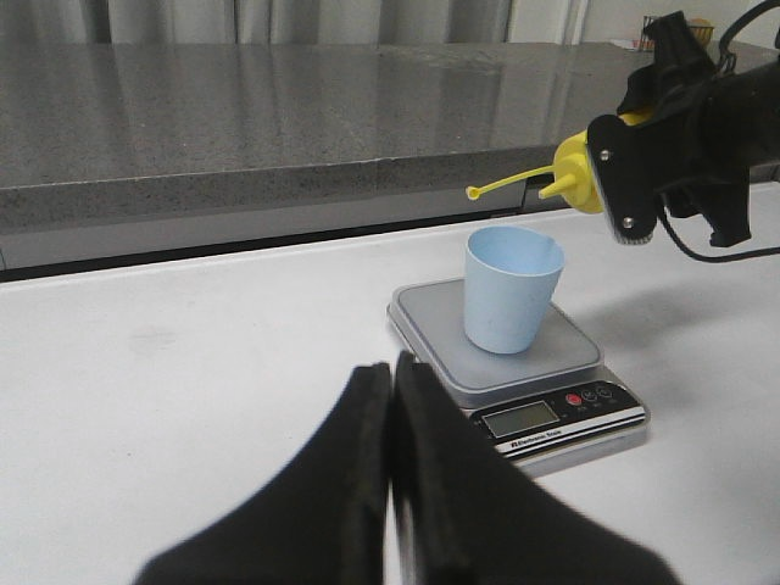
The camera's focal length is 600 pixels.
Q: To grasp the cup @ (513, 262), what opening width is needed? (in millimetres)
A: 68 millimetres
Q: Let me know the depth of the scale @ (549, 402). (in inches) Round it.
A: 18 inches
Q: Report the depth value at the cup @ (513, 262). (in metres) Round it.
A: 0.49 metres
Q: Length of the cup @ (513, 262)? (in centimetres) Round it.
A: 10 centimetres
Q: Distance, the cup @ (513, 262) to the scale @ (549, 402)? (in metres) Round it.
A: 0.11 metres
